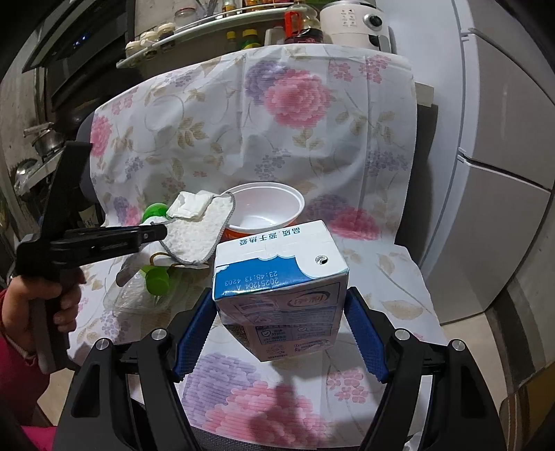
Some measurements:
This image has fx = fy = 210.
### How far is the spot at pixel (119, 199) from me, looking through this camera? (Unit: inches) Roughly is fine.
17 in

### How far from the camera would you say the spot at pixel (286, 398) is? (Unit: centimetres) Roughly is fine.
16 cm

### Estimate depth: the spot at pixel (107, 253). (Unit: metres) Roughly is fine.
0.13 m

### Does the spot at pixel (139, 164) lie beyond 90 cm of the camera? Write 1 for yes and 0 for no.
0

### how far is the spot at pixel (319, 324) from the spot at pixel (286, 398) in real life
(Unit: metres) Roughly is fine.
0.12 m

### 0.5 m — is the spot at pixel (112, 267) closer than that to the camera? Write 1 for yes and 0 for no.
1

